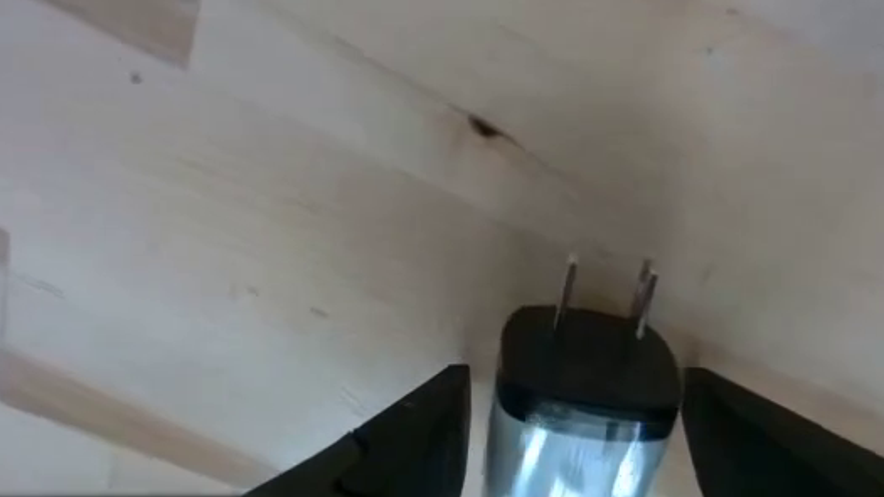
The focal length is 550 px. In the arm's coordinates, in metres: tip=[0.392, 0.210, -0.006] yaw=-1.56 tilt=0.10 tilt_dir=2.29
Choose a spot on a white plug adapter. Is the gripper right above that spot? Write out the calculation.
White plug adapter: at (580, 432)
Spot straight below the gripper: (578, 388)
Offset right in the image ≈ -0.001 m
Offset up in the image ≈ 0.004 m
Image right, in the arm's axes = (cos(yaw), sin(yaw)) = (cos(-1.56), sin(-1.56)) = (0.011, -1.000)
Image up, in the arm's axes = (-sin(yaw), cos(yaw)) = (1.000, 0.011)
Move = offset right × image right + offset up × image up = -0.001 × (0.011, -1.000) + 0.004 × (1.000, 0.011) = (0.004, 0.001) m
New position = tip + move = (0.392, 0.210) + (0.004, 0.001) = (0.396, 0.211) m
Length of the move = √(0.004² + 0.001²) = 0.004 m
Lined up (within 0.02 m)? 0.004 < 0.02, so yes
